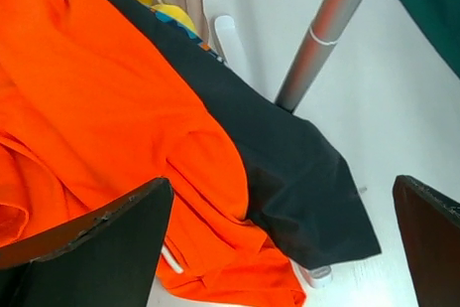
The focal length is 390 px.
- How far is the orange shorts at (84,96) from where the picture was taken? Roughly is fine. Tell me briefly.
- Looks like 300 millimetres.
- On which side, left or right, of the fingers is the orange shorts at (84,96)? Tell me briefly.
- It's left for the orange shorts at (84,96).
